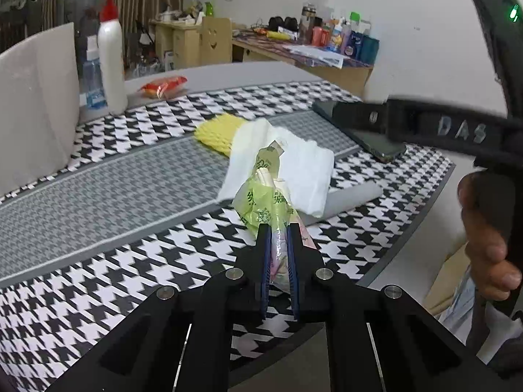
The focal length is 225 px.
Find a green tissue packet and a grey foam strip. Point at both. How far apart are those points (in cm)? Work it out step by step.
Green tissue packet: at (258, 203), depth ≈ 12.6 cm
Grey foam strip: at (353, 197), depth ≈ 21.0 cm
Difference across the image ≈ 8.5 cm
Depth difference = 21.0 - 12.6 = 8.4 cm
Total distance = sqrt(difference across the image^2 + depth difference^2) = sqrt(8.5^2 + 8.4^2) = 12.0 cm
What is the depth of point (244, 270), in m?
0.082
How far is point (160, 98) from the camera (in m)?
0.321
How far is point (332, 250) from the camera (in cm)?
17.1
